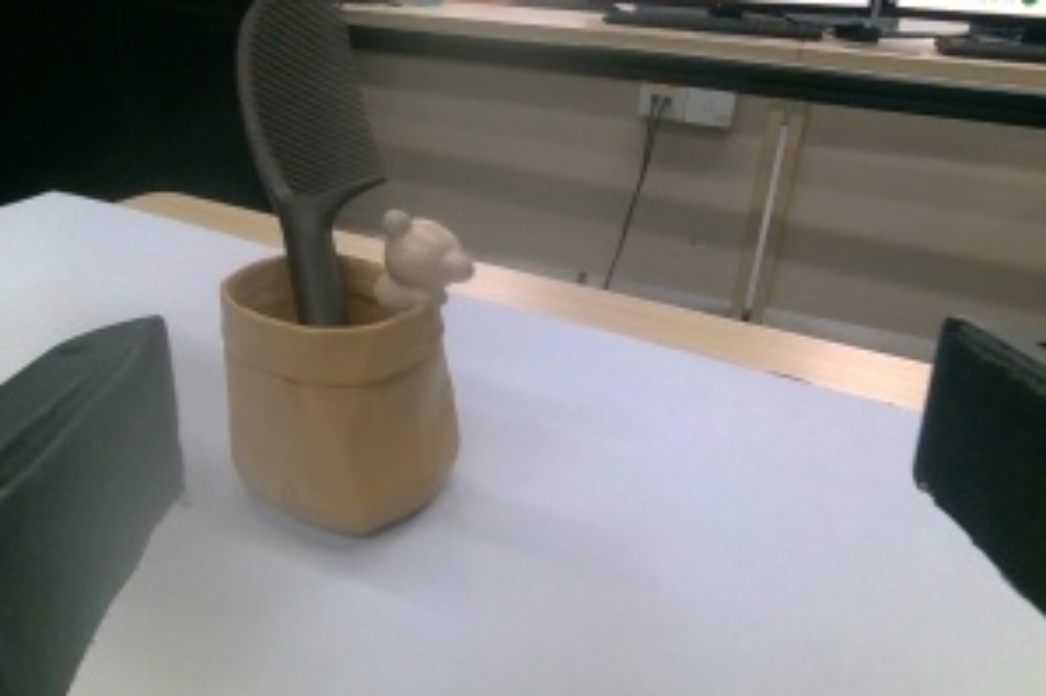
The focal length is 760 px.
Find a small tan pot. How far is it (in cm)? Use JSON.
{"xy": [337, 389], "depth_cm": 23.9}
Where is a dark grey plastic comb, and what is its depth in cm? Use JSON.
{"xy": [313, 141], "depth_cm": 29.5}
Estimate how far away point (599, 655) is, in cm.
22.0
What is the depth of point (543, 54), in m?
1.333
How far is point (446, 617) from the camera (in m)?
0.231
